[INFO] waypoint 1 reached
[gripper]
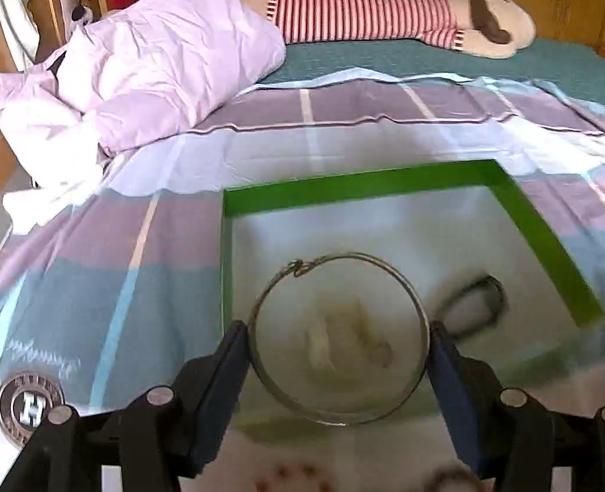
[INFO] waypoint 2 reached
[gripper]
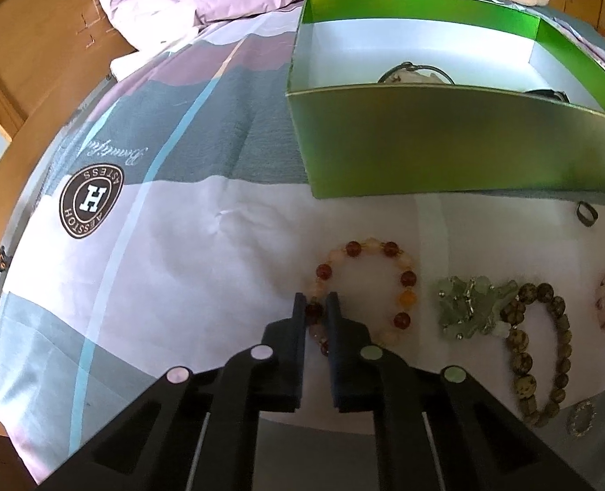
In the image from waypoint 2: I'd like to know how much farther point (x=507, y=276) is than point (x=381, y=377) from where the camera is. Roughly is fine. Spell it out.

five centimetres

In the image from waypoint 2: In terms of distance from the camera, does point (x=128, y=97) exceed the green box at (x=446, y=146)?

yes

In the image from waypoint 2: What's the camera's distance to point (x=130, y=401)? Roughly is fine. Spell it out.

twelve centimetres

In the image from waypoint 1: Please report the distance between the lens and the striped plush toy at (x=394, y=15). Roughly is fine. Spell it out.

eighty-one centimetres

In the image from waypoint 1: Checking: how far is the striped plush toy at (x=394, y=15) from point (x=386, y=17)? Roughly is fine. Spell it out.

three centimetres

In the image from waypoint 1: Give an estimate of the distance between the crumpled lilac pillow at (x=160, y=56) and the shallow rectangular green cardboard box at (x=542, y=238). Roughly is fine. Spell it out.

fifty-eight centimetres

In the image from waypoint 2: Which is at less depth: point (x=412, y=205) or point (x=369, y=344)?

point (x=369, y=344)

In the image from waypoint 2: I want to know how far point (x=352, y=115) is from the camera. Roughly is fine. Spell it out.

ten centimetres

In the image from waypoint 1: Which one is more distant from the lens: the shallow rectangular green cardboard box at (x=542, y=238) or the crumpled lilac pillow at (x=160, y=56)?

the crumpled lilac pillow

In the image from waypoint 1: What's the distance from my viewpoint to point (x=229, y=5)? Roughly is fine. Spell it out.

fifty-eight centimetres

